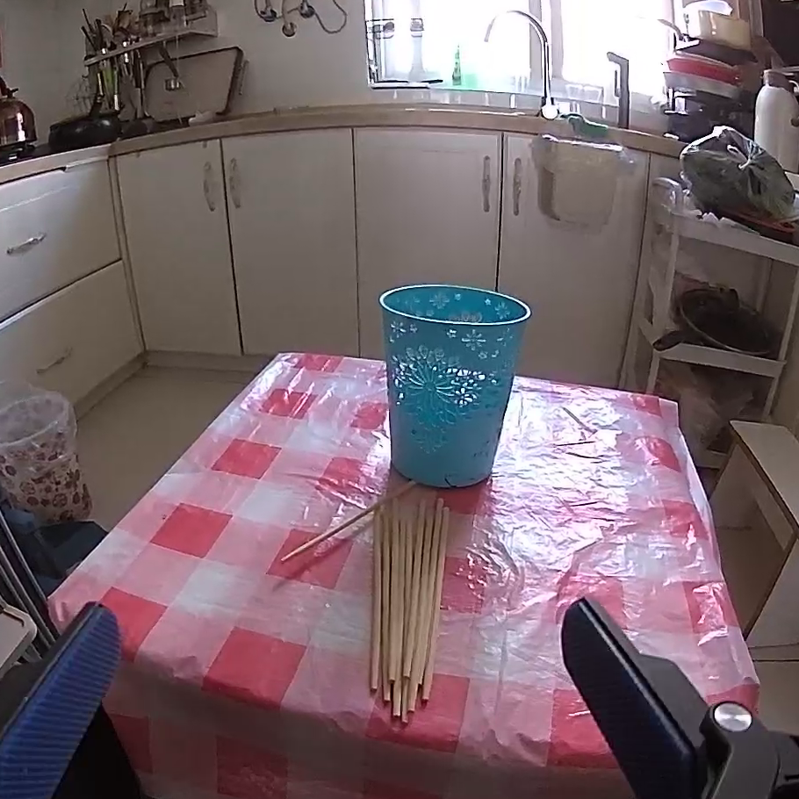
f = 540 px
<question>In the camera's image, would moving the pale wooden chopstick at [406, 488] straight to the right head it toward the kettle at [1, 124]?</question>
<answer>no</answer>
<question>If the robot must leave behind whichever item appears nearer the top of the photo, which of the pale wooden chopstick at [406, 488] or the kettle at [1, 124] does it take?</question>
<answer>the pale wooden chopstick</answer>
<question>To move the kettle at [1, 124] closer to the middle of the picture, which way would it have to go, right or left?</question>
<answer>right</answer>
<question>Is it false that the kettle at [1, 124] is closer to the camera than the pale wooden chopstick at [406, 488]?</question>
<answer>yes</answer>
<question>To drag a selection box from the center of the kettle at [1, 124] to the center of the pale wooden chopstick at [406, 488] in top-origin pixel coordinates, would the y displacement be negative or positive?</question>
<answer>positive</answer>
